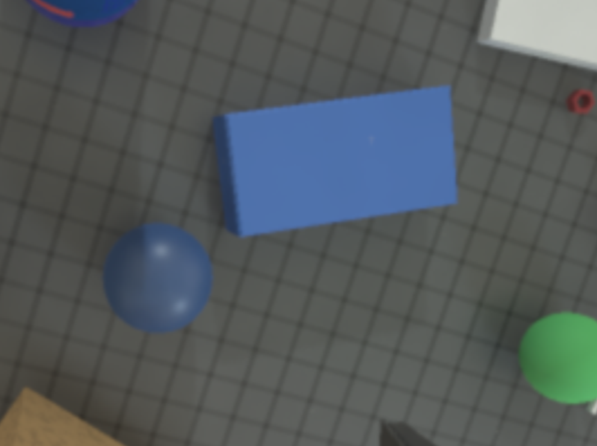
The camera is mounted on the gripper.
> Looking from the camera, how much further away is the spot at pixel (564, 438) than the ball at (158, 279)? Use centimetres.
about 11.5 cm
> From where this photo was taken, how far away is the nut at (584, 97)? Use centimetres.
about 33.9 cm
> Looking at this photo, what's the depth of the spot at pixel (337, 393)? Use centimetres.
about 31.8 cm
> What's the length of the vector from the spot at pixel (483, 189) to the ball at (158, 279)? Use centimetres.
about 16.1 cm
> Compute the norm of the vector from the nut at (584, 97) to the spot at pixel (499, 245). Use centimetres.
about 7.6 cm
